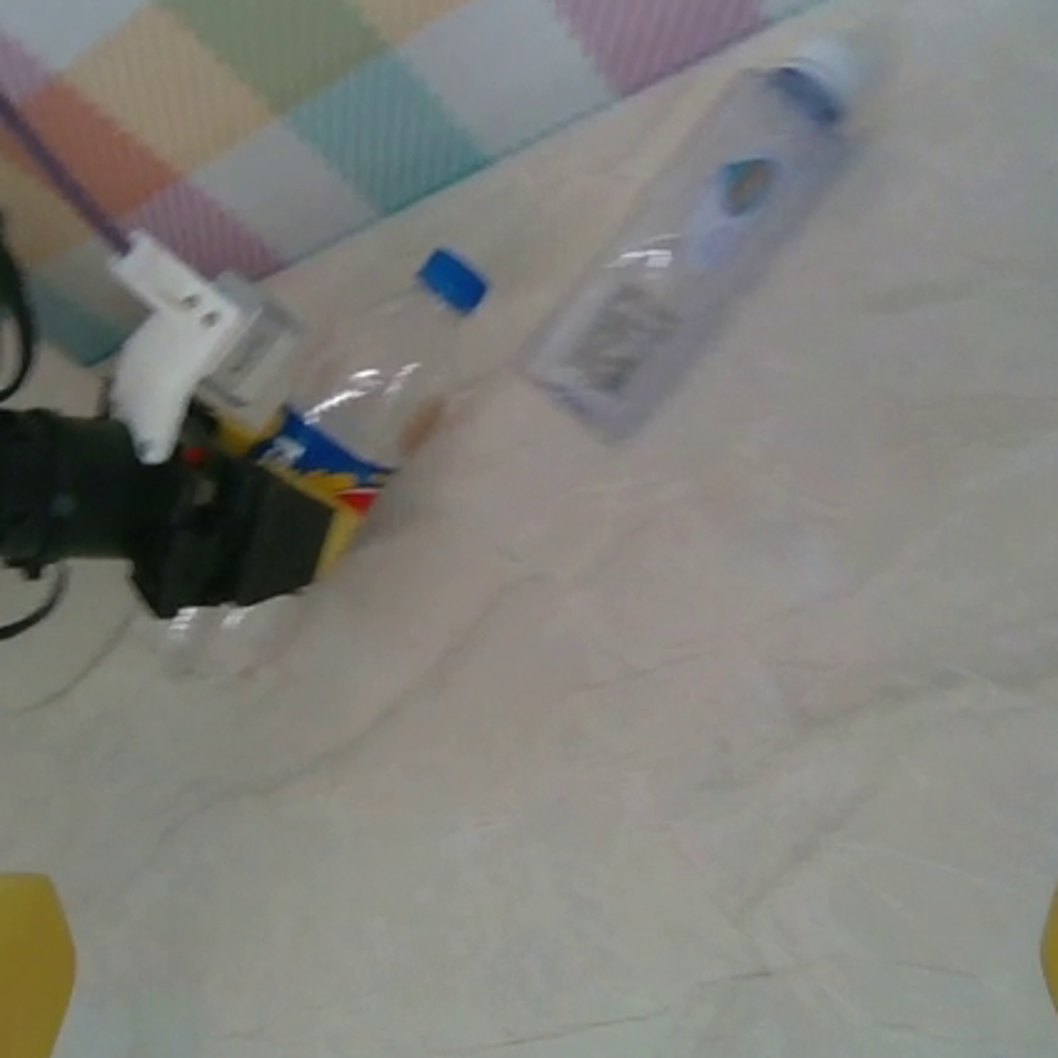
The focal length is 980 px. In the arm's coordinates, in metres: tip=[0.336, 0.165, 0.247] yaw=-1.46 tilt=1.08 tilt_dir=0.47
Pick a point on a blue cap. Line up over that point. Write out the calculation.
Blue cap: at (445, 273)
Going straight down, the gripper lands at: (1025, 1032)
Offset right in the image ≈ -0.154 m
Offset up in the image ≈ 0.300 m
Image right, in the arm's axes = (cos(yaw), sin(yaw)) = (cos(-1.46), sin(-1.46)) = (0.111, -0.994)
Image up, in the arm's axes = (-sin(yaw), cos(yaw)) = (0.994, 0.111)
Move = offset right × image right + offset up × image up = -0.154 × (0.111, -0.994) + 0.300 × (0.994, 0.111) = (0.281, 0.186) m
Goal = tip + move = (0.336, 0.165) + (0.281, 0.186) = (0.617, 0.351) m
Length of the move = √(0.281² + 0.186²) = 0.337 m
Lined up already (within 0.02 m)? 0.337 ≥ 0.02, so no
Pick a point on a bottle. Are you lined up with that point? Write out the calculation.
Bottle: at (767, 148)
Going straight down, the gripper lands at: (1025, 1032)
Offset right in the image ≈ -0.017 m
Offset up in the image ≈ 0.322 m
Image right, in the arm's axes = (cos(yaw), sin(yaw)) = (cos(-1.46), sin(-1.46)) = (0.111, -0.994)
Image up, in the arm's axes = (-sin(yaw), cos(yaw)) = (0.994, 0.111)
Move = offset right × image right + offset up × image up = -0.017 × (0.111, -0.994) + 0.322 × (0.994, 0.111) = (0.318, 0.053) m
Goal = tip + move = (0.336, 0.165) + (0.318, 0.053) = (0.654, 0.218) m
Length of the move = √(0.318² + 0.053²) = 0.322 m
Lined up (within 0.02 m)? 0.322 ≥ 0.02, so no
